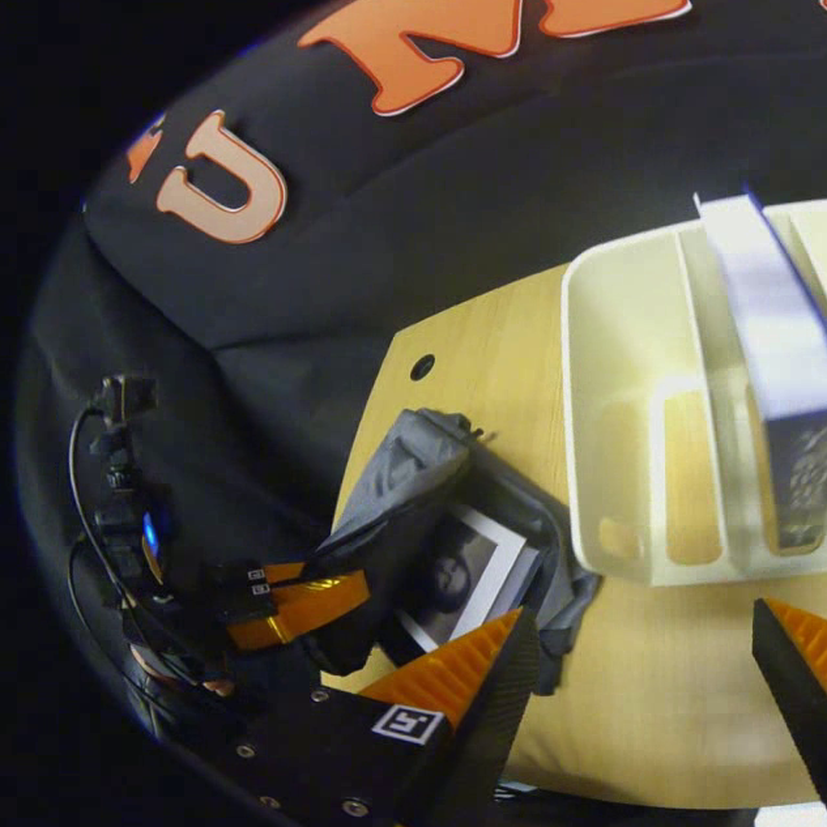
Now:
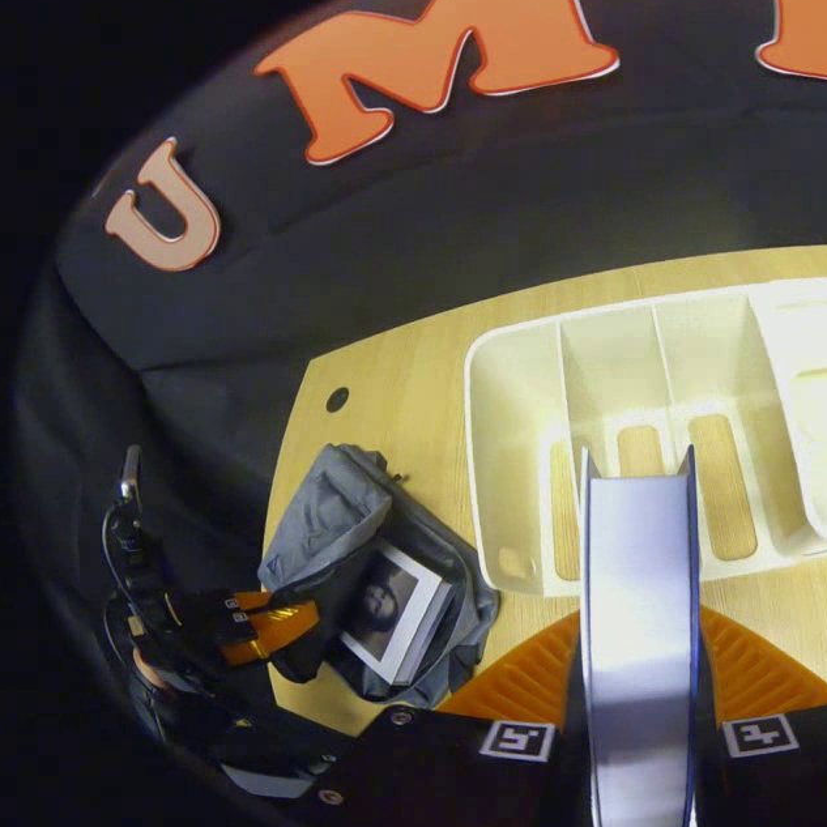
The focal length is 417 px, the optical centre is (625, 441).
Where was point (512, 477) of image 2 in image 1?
[622, 432]
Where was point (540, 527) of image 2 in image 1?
[652, 498]
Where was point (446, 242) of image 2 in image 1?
[536, 191]
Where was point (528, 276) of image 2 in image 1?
[630, 228]
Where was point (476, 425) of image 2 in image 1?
[577, 357]
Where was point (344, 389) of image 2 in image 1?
[430, 357]
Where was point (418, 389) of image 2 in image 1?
[511, 352]
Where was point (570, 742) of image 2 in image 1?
on the gripper
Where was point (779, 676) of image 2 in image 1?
on the gripper
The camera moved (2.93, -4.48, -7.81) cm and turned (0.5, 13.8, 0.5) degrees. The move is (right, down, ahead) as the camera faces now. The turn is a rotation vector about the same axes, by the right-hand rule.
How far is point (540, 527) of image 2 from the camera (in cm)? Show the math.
In image 1: (652, 498)
Lens distortion: too large to triangulate
Depth ≈ 43.6 cm
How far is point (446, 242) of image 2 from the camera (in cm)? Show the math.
In image 1: (536, 191)
Lens distortion: too large to triangulate
Depth ≈ 47.6 cm
